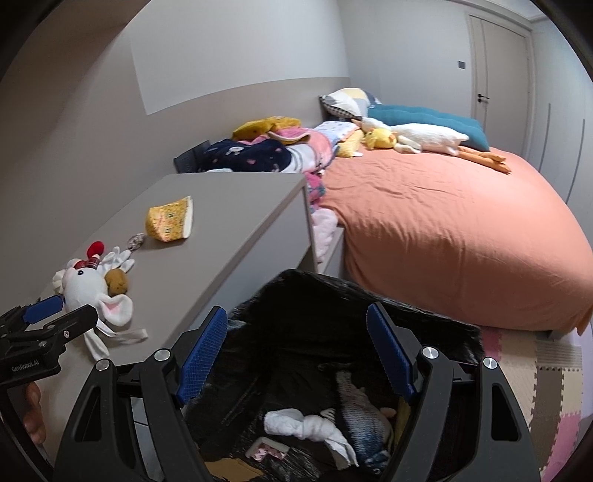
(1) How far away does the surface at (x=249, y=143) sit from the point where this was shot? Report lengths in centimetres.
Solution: 75.2 centimetres
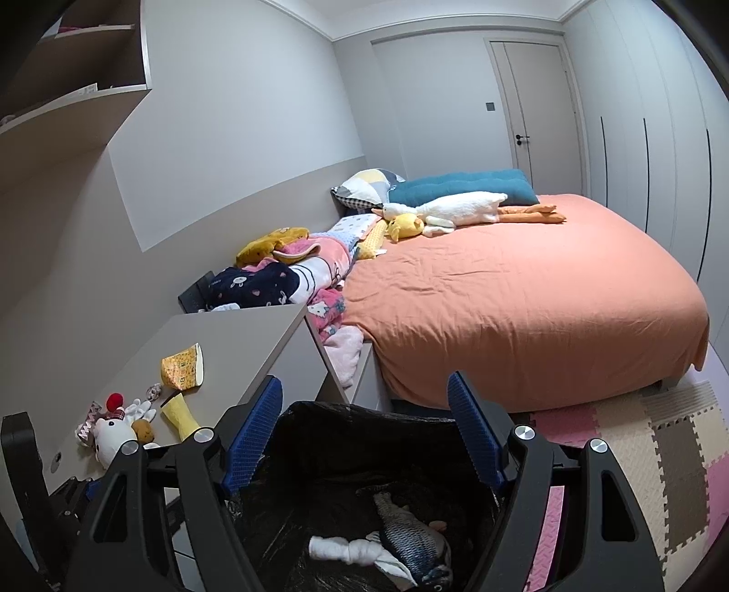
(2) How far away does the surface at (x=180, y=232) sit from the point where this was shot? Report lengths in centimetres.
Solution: 73.0 centimetres
